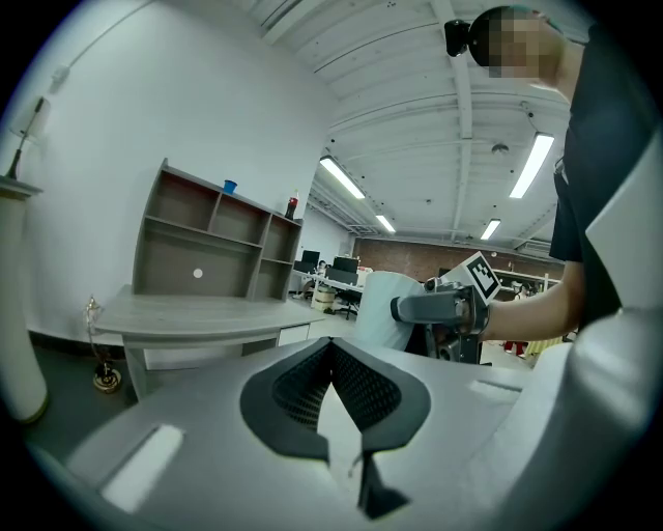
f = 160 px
Q1. Quick one: how much further out is pixel [338, 182] than pixel [257, 243]?
A: 2.347 m
B: 1.228 m
A1. A

